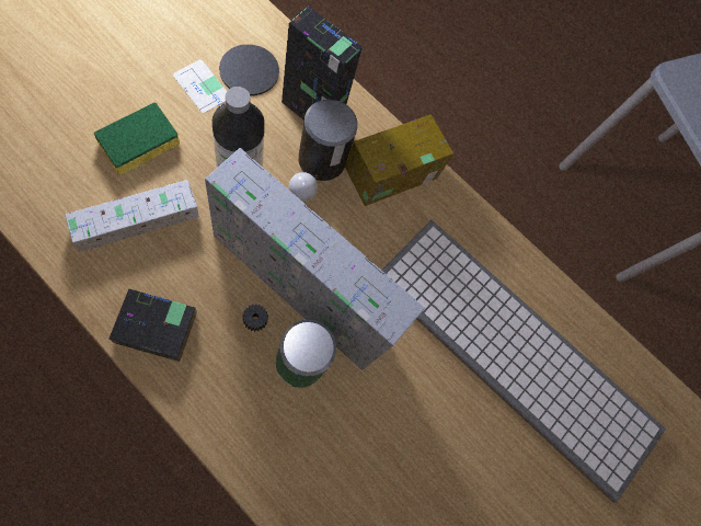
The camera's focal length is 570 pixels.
The camera's distance to the box @ (398, 159) comes out to 812 mm.
The camera is separated from the card @ (200, 86) by 888 mm.
From the camera, the surface at (59, 500) is more distant than the surface at (314, 66) by 519 mm.
The range from the camera to the can @ (305, 353) is 657 mm.
The camera is separated from the surface at (540, 172) by 1809 mm.
